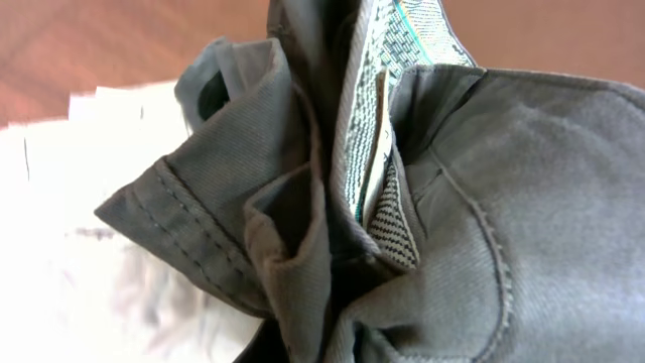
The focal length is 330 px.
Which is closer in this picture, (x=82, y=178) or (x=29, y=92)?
(x=82, y=178)

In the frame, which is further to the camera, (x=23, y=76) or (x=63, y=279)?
(x=23, y=76)

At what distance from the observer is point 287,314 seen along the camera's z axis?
0.214ft

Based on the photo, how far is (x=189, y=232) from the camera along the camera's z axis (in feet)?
0.26

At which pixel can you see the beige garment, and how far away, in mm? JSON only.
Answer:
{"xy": [71, 213], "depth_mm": 295}

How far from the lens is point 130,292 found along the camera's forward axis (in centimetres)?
28.1

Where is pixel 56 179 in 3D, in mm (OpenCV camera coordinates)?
(-248, -2, 301)

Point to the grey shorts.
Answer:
(474, 203)

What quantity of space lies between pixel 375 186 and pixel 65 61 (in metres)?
0.40

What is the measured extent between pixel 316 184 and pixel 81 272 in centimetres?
30.4

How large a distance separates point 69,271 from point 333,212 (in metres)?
0.31

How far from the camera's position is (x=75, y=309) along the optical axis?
27.5cm

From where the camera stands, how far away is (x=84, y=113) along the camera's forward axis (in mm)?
324

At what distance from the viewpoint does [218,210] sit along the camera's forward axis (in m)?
0.08

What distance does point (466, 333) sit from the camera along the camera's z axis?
60 mm

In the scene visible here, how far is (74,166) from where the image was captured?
306 millimetres

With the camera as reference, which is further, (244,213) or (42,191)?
(42,191)

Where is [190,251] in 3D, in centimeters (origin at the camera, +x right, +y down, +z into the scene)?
(-3.2, 1.7, 8.0)
